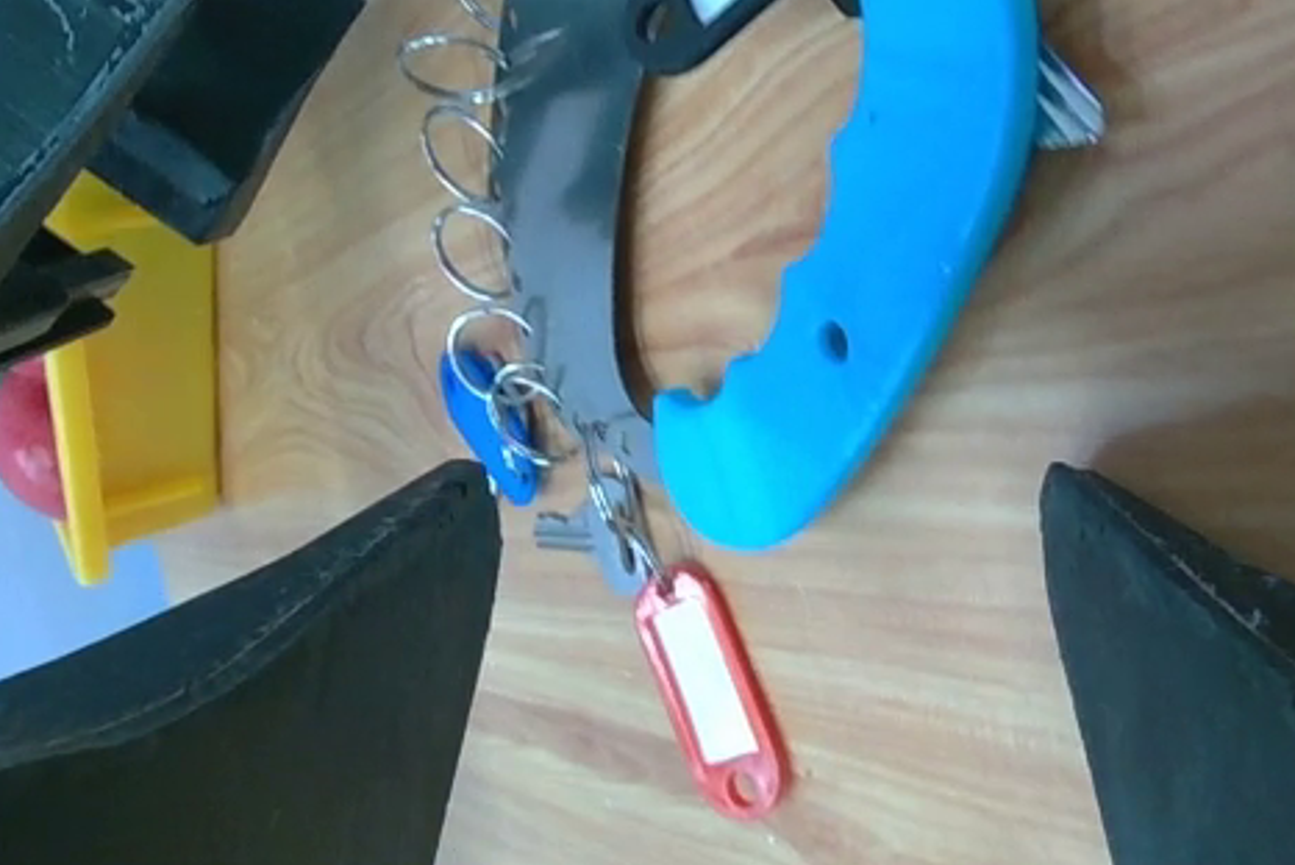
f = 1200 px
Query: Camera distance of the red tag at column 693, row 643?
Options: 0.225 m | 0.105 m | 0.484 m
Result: 0.225 m
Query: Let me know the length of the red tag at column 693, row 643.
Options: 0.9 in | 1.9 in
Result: 1.9 in
